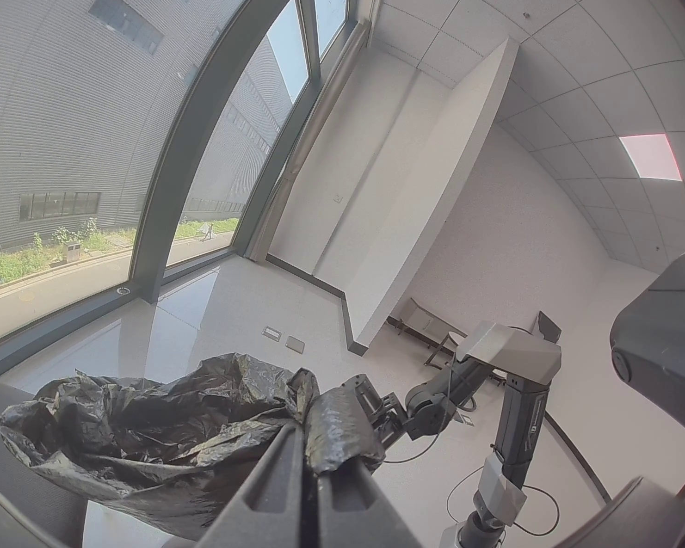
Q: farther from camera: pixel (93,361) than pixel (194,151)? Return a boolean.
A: false
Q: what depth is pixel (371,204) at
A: about 2.7 m
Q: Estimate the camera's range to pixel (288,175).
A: about 2.4 m
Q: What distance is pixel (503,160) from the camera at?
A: about 2.6 m
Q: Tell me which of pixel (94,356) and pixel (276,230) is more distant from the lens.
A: pixel (276,230)
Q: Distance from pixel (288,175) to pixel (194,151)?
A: about 1.6 m
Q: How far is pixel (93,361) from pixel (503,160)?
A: about 4.0 m
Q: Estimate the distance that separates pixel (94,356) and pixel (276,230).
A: about 2.3 m
